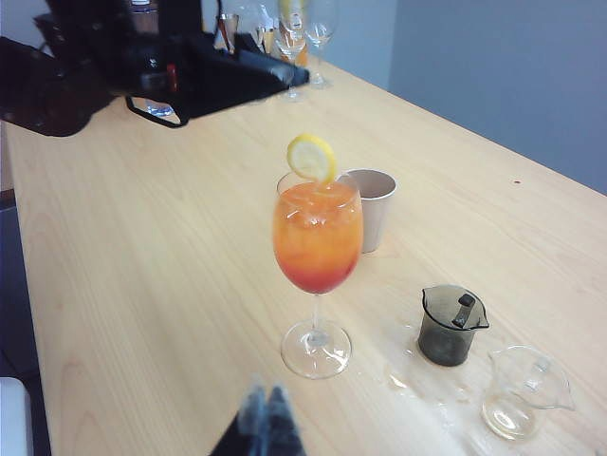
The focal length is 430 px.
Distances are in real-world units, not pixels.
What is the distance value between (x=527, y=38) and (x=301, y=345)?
165.1 centimetres

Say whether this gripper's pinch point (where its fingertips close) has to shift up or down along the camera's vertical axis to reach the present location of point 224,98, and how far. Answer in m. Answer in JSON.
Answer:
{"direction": "up", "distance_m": 0.136}

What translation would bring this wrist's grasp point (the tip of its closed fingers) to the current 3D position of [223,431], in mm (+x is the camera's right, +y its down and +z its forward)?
(-67, 146, 291)

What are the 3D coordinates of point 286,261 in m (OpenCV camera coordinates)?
(-0.018, 0.028, 0.344)

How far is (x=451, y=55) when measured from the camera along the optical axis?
1.970 m

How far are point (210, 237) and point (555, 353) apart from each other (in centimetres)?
44.2

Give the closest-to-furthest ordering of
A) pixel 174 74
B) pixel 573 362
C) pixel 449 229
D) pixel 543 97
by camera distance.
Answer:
pixel 174 74, pixel 573 362, pixel 449 229, pixel 543 97

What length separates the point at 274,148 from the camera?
2.692 feet

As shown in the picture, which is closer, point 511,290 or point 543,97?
point 511,290

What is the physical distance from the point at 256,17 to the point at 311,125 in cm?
35.4

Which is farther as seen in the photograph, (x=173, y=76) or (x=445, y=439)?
(x=445, y=439)

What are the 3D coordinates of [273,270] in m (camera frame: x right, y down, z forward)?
(-0.045, 0.056, 0.553)

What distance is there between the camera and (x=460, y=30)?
188.5cm

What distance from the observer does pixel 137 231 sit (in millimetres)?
621

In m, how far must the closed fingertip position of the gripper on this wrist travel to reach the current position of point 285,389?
0.345

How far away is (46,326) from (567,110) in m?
1.726

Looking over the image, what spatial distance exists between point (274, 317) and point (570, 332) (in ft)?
1.063

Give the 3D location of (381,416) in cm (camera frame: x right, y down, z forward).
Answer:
(6.7, 17.4, 39.7)

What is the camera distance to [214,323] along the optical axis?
485 mm

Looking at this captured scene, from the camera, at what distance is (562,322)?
0.482 metres

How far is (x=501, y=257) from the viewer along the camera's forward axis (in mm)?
567

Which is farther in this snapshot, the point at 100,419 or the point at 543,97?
the point at 543,97

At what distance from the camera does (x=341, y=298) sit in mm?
513

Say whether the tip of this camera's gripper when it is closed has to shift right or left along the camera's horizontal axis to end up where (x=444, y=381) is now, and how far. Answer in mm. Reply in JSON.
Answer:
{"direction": "right", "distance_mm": 141}

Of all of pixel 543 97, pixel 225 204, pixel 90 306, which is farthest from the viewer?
pixel 543 97

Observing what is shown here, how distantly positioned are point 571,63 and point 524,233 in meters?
1.229

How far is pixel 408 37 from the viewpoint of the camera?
2190 mm
